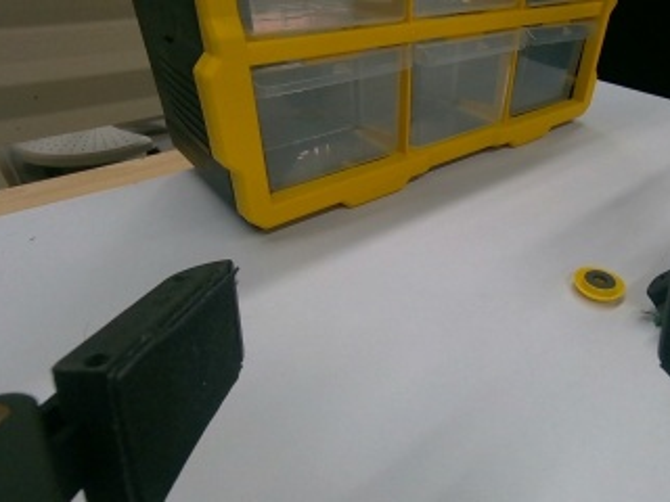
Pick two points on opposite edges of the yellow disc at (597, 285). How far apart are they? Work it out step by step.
True span ≈ 2.9 cm
Endpoints: (574, 285), (624, 285)
Apparent span = 624 - 574 = 50 px
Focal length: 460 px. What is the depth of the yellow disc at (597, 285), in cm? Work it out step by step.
Distance from the camera = focal length · true span / apparent span = 460 · 2.9 / 50 = 26.7 cm
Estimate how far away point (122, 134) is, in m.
1.236
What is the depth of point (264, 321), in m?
0.242
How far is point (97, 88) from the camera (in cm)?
110.7
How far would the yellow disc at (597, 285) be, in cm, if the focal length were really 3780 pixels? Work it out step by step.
Distance from the camera = focal length · true span / apparent span = 3780 · 2.9 / 50 = 219.2 cm
